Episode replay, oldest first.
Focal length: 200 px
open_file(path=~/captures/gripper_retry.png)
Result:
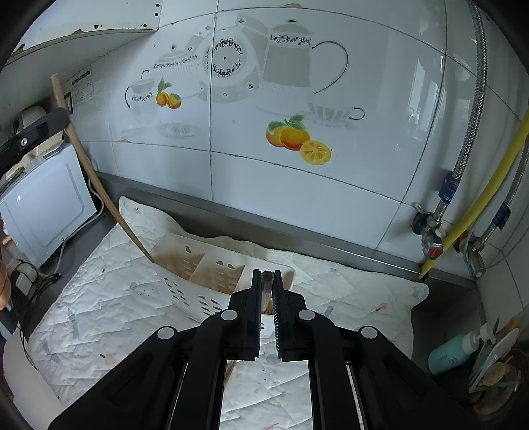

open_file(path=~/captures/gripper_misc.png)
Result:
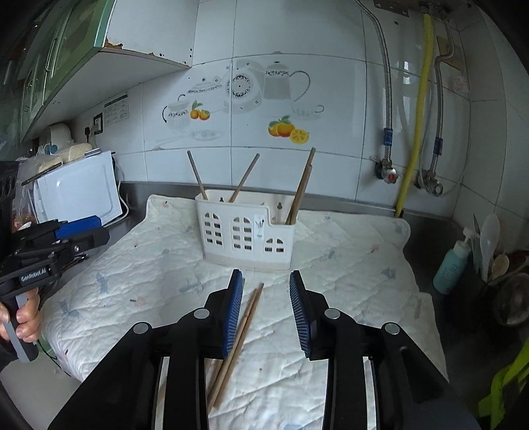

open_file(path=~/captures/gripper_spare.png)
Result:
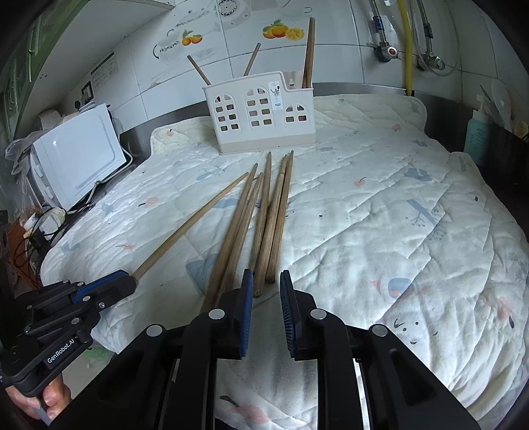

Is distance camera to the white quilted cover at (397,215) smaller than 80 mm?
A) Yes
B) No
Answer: B
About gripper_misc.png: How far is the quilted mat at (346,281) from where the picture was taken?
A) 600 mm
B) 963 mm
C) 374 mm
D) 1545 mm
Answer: C
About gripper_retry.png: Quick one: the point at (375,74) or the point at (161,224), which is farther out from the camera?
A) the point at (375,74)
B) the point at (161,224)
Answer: B
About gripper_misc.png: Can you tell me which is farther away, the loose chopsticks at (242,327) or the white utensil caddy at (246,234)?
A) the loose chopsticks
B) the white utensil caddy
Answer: B
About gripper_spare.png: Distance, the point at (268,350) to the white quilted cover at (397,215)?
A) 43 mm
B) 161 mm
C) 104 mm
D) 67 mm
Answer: B
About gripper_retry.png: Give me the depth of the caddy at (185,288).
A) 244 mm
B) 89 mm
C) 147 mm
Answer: A
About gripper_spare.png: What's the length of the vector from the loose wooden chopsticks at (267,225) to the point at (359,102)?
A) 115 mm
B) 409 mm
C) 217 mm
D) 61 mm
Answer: B
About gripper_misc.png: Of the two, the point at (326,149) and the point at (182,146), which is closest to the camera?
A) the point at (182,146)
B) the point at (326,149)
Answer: B
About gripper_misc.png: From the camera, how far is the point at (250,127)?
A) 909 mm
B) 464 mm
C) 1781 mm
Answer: B
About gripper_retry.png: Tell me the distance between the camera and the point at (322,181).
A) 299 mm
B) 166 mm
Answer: A
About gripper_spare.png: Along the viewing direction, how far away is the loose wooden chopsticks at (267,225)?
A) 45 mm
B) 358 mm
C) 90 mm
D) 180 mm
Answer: D
